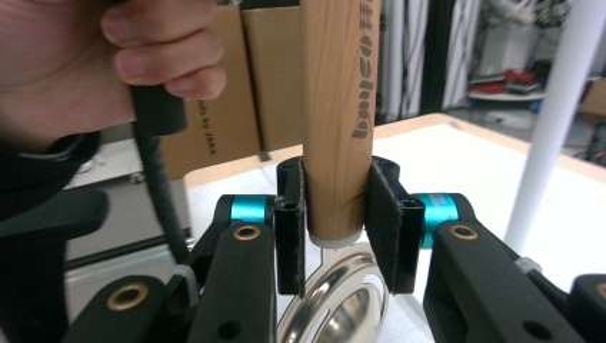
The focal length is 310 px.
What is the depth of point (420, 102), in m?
1.523
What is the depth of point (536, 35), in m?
2.996
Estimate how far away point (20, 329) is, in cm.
35.9
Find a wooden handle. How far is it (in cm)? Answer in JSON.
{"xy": [339, 20], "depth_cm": 8.5}
